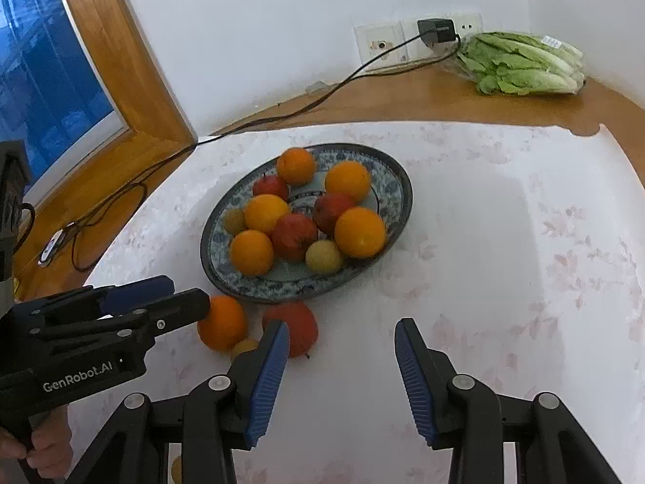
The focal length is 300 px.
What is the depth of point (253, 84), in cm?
43.9
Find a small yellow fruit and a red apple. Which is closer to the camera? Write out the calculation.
Small yellow fruit: pixel (322, 255), depth ≈ 18.1 cm
Red apple: pixel (274, 186), depth ≈ 23.7 cm
Comparison: 18.1 < 23.7
Answer: small yellow fruit
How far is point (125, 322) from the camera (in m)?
0.107
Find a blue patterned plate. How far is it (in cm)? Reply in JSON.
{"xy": [288, 282], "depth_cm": 19.9}
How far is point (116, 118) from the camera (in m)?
0.447
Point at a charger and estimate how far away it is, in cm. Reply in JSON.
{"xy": [435, 31], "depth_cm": 36.8}
